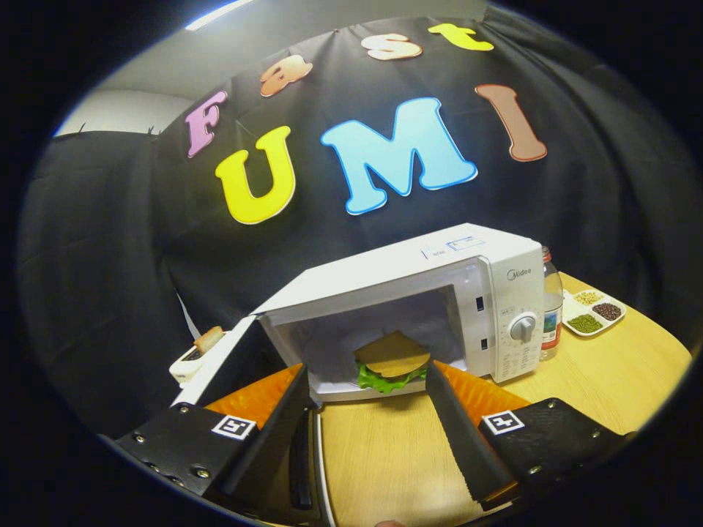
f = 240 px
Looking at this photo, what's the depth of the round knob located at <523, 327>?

It's roughly 222 millimeters from the lens.

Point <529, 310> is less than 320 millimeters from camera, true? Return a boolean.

true

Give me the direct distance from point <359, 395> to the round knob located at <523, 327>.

Somewhere around 276 millimeters.

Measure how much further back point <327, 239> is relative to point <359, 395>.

That's about 313 millimeters.

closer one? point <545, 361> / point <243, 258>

point <545, 361>

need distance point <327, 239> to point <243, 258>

About 295 millimeters apart.

